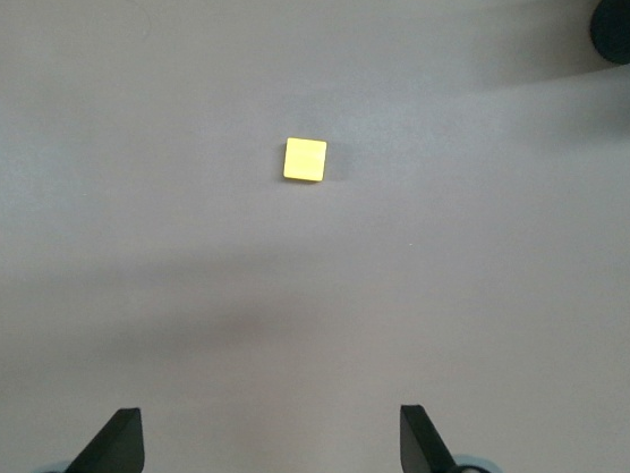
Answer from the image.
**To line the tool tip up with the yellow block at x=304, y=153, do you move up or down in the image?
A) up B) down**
A) up

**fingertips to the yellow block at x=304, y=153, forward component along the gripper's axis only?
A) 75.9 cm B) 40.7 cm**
B) 40.7 cm

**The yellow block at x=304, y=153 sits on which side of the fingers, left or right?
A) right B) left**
A) right

